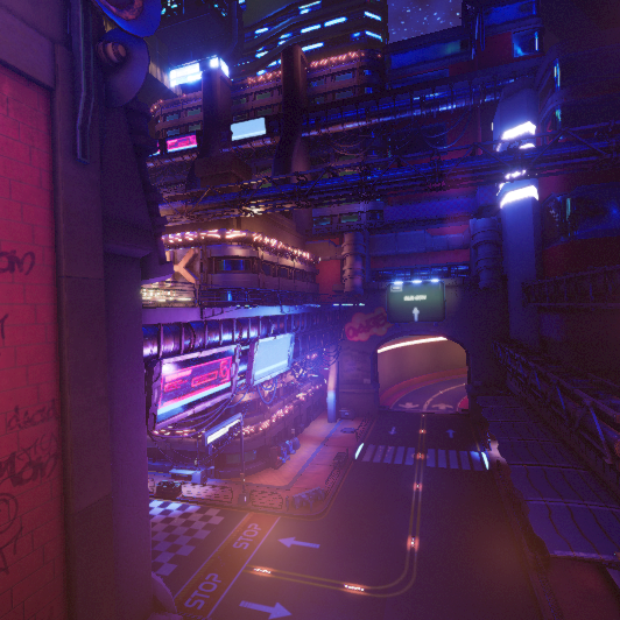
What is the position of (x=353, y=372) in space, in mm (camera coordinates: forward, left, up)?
(53143, -6260, -8776)

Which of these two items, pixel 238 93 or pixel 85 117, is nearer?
pixel 85 117

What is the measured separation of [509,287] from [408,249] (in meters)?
13.7

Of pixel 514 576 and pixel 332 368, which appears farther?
pixel 332 368

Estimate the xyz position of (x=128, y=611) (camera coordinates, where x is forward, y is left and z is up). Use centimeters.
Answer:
(1304, 618, -1027)

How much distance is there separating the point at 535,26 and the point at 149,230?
6257 centimetres

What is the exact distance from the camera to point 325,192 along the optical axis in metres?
28.5

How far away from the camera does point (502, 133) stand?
152 ft

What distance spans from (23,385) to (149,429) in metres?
7.46

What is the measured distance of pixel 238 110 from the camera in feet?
226

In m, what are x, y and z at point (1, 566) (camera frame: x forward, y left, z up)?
(8.61, 6.93, -5.77)

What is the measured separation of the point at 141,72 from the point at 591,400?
22476mm

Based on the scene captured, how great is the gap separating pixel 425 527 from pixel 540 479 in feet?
31.6

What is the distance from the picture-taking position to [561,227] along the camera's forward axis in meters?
37.3

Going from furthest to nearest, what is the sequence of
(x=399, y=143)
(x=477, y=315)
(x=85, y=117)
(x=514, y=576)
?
1. (x=399, y=143)
2. (x=477, y=315)
3. (x=514, y=576)
4. (x=85, y=117)

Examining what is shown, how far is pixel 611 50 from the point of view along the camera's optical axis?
35.3 meters

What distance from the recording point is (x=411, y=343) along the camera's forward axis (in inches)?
2897

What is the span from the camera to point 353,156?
206ft

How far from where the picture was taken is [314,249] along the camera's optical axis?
56165mm

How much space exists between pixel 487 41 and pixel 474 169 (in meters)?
42.5

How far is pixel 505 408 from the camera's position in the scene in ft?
110

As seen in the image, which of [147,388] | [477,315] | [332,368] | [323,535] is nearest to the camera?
[147,388]

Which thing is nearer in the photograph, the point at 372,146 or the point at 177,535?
the point at 177,535
